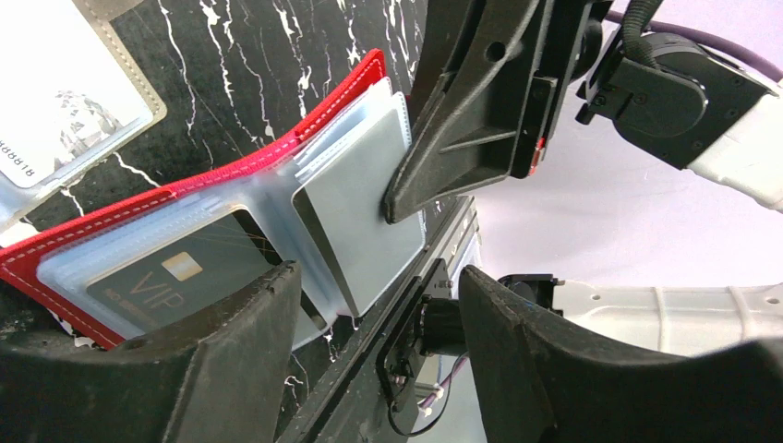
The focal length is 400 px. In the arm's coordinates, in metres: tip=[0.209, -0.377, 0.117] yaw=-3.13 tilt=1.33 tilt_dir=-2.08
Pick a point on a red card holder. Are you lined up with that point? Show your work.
Red card holder: at (30, 286)
Where the gripper would land if lowered straight down: (341, 272)
Error right in the picture ~ -0.068 m
Error up in the picture ~ -0.005 m
Picture right, in the arm's axes = (cos(yaw), sin(yaw)) = (cos(-3.13), sin(-3.13)) = (-1.000, -0.012)
Picture up, in the arm's axes = (-sin(yaw), cos(yaw)) = (0.012, -1.000)
Move = error right * picture right + error up * picture up = -0.068 * (-1.000, -0.012) + (-0.005) * (0.012, -1.000) = (0.068, 0.006) m
New position = tip + move = (0.209, -0.377) + (0.068, 0.006) = (0.277, -0.371) m
Length of the move = sqrt(0.068**2 + 0.006**2) = 0.068 m
Lined up (within 0.02 m)? 0.068 >= 0.02, so no
